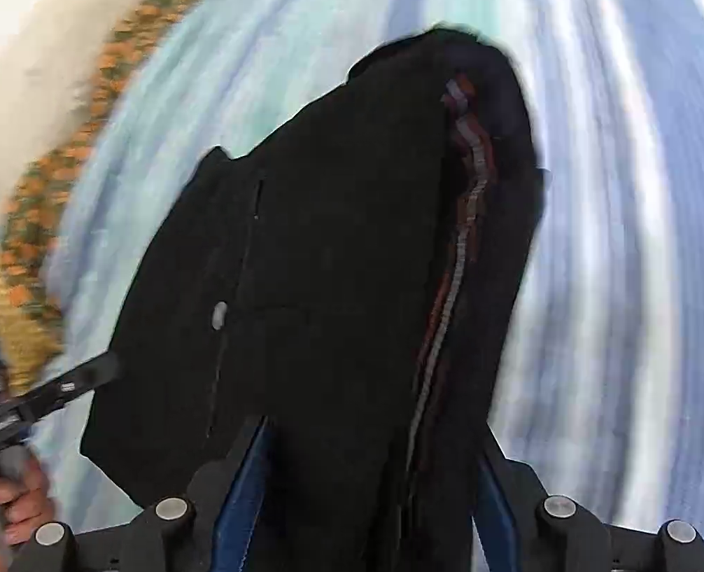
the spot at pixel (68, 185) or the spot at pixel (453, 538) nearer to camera spot at pixel (453, 538)
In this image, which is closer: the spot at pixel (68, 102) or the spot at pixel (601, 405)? spot at pixel (601, 405)
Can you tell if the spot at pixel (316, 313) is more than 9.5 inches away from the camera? no
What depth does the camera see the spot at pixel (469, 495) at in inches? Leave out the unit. 3.5
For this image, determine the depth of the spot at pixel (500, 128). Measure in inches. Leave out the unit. 3.9
